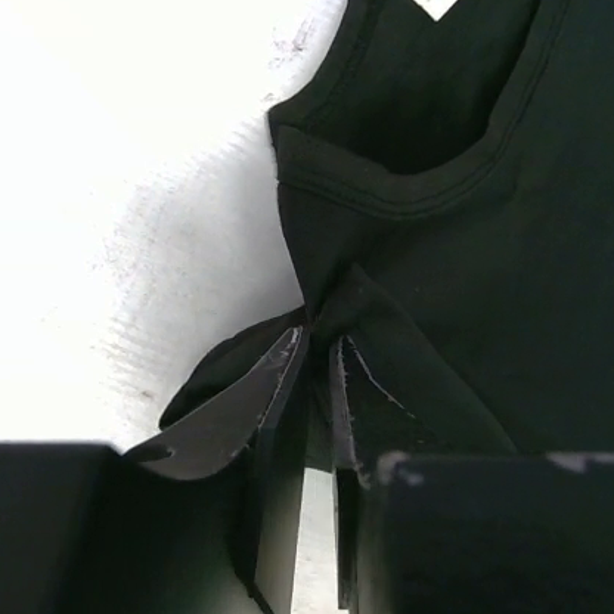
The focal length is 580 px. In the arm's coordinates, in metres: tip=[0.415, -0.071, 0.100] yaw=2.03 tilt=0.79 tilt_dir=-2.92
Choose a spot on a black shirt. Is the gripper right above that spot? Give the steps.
Black shirt: at (607, 214)
Where the gripper would land: (279, 297)
Offset right in the image ≈ 0.138 m
Offset up in the image ≈ 0.033 m
Image right, in the arm's axes = (cos(yaw), sin(yaw)) = (cos(2.03), sin(2.03)) = (-0.443, 0.896)
Image up, in the arm's axes = (-sin(yaw), cos(yaw)) = (-0.896, -0.443)
Move = offset right * image right + offset up * image up = 0.138 * (-0.443, 0.896) + 0.033 * (-0.896, -0.443) = (-0.091, 0.109) m
Goal = tip + move = (0.415, -0.071) + (-0.091, 0.109) = (0.324, 0.038) m
Length of the move = sqrt((-0.091)^2 + 0.109^2) = 0.142 m
Lined up (within 0.02 m)? 0.142 >= 0.02, so no
